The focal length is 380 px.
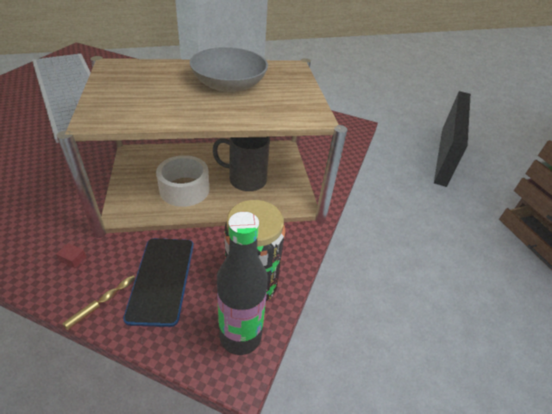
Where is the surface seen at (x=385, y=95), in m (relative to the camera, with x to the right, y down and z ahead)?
(0.710, -0.727, 2.489)

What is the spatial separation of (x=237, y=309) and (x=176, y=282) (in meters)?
0.184

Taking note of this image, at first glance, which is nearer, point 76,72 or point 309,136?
point 309,136

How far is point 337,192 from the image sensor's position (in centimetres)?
78.7

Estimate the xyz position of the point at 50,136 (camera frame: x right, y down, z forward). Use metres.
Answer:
(-0.502, -0.156, 0.851)

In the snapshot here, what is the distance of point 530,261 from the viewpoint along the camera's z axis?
1528 mm

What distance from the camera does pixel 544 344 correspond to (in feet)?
4.151

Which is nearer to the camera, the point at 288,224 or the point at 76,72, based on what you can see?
the point at 288,224

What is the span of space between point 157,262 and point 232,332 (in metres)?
0.202

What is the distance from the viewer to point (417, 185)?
1.831 meters

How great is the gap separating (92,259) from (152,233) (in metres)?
0.102

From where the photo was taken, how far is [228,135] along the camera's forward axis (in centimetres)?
56.5

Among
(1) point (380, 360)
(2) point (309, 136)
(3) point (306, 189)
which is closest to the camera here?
(3) point (306, 189)

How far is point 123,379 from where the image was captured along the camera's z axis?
3.550 feet

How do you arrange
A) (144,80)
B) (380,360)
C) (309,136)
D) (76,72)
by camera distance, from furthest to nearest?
(380,360) → (76,72) → (309,136) → (144,80)

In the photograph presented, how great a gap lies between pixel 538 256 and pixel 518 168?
0.693 metres

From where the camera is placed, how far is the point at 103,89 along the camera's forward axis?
0.620 metres

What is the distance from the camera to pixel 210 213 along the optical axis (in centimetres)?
70.1

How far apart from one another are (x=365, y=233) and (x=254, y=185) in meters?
0.934

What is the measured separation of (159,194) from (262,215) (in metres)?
0.298

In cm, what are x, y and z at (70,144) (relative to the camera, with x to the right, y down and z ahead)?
(-28.2, -8.6, 52.4)

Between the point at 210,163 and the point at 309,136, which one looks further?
the point at 309,136

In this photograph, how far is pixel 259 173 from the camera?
730mm
